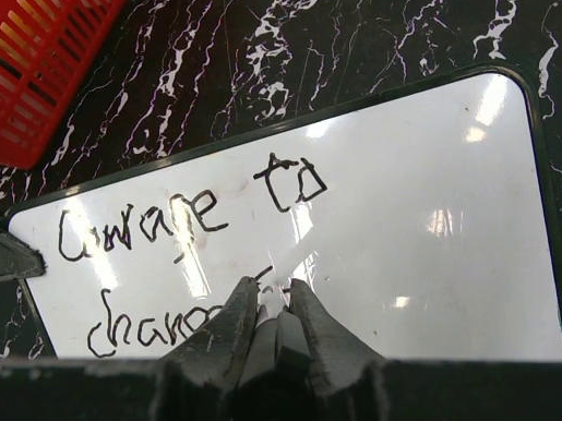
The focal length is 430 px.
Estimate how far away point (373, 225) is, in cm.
20.9
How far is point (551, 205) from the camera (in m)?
0.191
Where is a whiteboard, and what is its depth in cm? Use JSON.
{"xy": [399, 204], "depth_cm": 20.4}
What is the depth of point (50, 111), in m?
0.468
